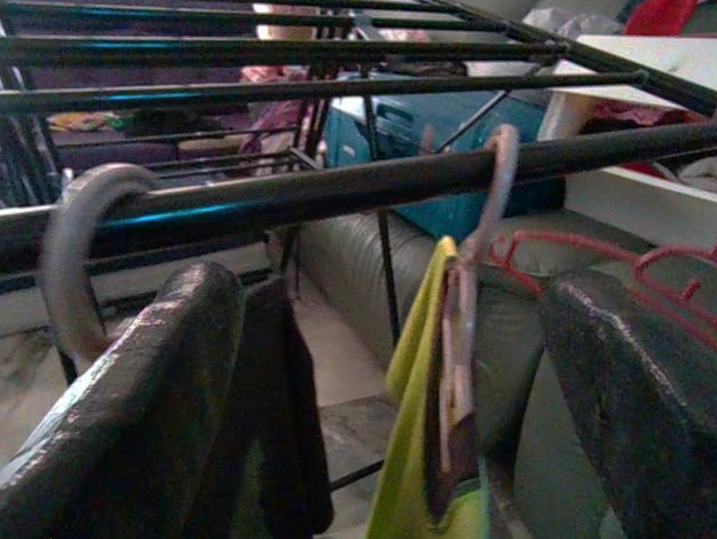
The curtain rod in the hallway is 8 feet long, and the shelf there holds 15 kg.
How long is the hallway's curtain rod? 8 feet
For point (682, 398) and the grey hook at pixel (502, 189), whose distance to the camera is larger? The grey hook at pixel (502, 189).
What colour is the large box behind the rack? Teal blue
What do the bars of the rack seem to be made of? Metal, by the look of it
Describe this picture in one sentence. Hangers and clothes hang from the bars of a drying rack in a cluttered room, with a sofa behind them.
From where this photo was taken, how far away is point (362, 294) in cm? 105.6 centimeters.
